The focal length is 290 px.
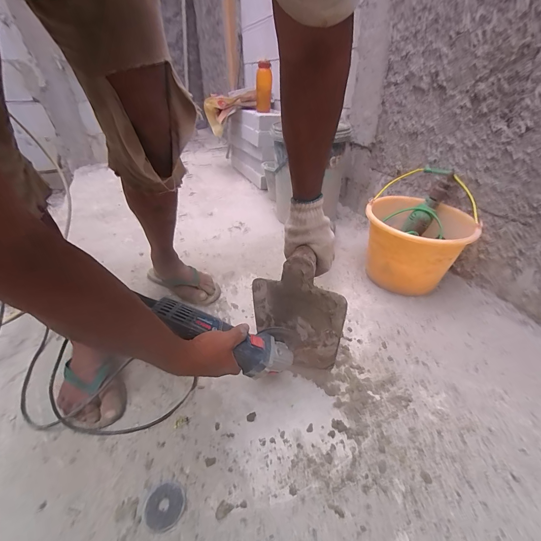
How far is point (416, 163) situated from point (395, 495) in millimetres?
888

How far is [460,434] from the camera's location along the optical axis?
50.0 centimetres

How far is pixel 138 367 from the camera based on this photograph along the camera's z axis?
2.111ft

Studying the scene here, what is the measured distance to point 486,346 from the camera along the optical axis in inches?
26.11

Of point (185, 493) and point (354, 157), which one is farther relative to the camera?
point (354, 157)

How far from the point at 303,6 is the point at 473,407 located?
67.6 cm

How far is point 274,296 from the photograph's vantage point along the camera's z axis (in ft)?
1.716

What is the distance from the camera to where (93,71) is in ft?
1.587

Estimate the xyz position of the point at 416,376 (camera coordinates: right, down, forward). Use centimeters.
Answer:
(30.4, 22.0, 59.9)

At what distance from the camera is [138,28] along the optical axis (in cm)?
46.3

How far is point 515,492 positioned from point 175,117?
0.862 meters

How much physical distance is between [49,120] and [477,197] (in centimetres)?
225.6

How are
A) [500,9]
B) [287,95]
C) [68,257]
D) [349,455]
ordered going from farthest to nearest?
1. [500,9]
2. [349,455]
3. [287,95]
4. [68,257]

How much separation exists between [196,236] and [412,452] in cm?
95.9

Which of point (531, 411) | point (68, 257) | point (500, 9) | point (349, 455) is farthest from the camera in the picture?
point (500, 9)

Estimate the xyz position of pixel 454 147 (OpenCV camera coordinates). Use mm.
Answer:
(515, -344, 806)

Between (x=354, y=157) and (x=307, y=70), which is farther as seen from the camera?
(x=354, y=157)

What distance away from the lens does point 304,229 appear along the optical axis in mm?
522

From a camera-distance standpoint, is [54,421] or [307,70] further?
[54,421]

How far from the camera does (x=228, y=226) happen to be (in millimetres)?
1217

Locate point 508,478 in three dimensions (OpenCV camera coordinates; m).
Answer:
(0.365, 0.319, 0.442)

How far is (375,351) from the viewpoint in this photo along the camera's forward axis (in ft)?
2.139

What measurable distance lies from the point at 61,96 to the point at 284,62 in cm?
207.0
